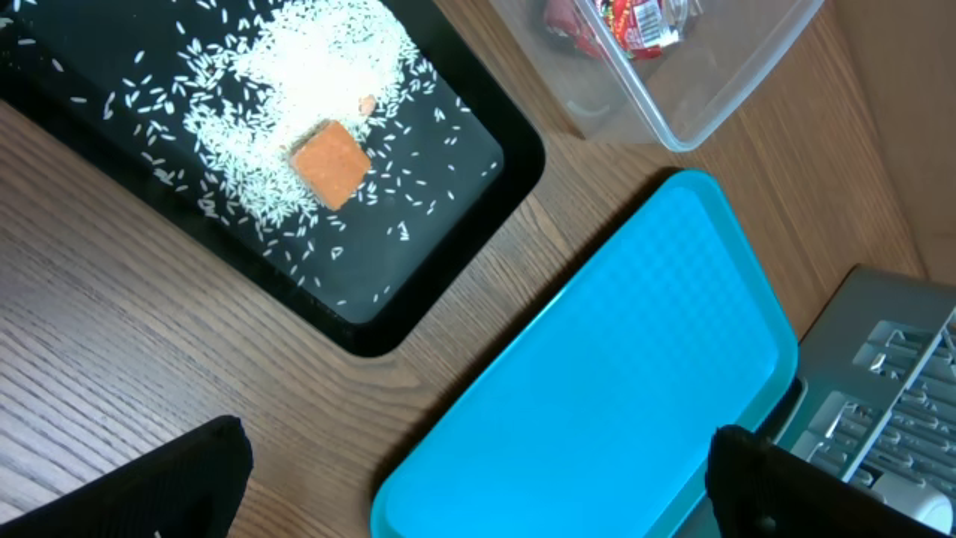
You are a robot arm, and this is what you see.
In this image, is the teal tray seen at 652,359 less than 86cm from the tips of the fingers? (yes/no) Yes.
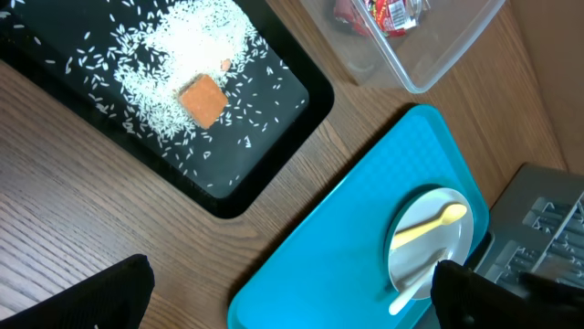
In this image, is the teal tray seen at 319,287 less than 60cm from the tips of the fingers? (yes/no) Yes.
